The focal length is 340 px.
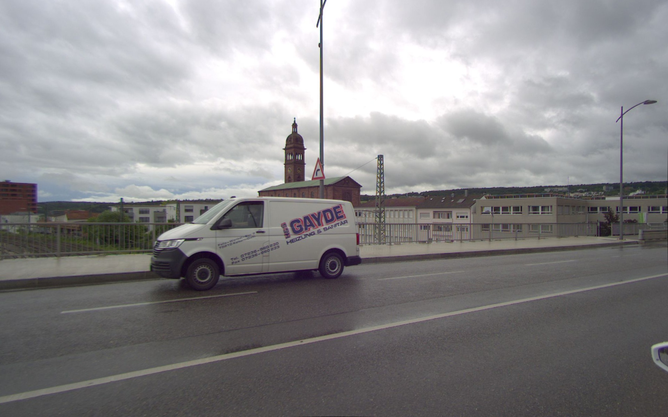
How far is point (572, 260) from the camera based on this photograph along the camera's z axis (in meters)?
11.3

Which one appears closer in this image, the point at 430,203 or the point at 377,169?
the point at 377,169

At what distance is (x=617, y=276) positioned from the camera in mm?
8183

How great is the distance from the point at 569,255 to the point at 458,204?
63.4m

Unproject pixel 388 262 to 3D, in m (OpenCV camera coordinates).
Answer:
(1.61, 1.51, 10.52)

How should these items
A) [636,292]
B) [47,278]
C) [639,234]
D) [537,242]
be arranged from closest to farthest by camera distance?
[636,292] → [47,278] → [537,242] → [639,234]

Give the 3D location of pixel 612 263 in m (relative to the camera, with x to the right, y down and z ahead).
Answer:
(8.39, 1.54, 10.40)

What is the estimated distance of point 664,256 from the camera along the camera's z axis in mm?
12388

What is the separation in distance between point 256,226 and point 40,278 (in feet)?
15.6

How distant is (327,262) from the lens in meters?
8.32

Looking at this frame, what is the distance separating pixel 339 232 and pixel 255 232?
211 centimetres

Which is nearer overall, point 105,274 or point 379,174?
point 105,274

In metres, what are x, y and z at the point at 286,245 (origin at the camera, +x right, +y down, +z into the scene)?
(-1.13, 0.74, 7.74)

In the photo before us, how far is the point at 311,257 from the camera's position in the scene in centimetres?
808

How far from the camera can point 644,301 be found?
5.89m

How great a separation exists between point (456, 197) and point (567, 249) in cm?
6249

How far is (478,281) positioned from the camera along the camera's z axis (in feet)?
24.4

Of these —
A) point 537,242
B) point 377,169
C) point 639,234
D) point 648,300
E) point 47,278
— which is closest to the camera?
point 648,300

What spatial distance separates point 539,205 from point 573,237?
47.2 metres

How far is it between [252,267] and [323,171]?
4.86 metres

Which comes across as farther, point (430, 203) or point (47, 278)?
point (430, 203)

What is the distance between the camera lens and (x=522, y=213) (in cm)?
6404

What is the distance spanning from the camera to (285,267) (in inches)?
309
